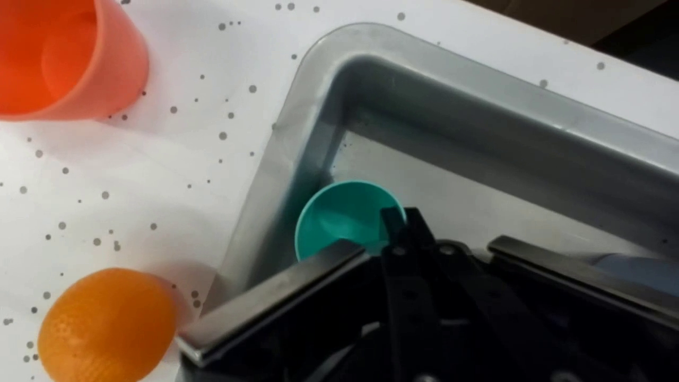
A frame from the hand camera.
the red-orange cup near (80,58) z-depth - 163 millimeters
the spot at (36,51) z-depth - 158 millimeters
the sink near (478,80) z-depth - 153 millimeters
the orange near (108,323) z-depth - 126 millimeters
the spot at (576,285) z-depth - 105 millimeters
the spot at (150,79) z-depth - 164 millimeters
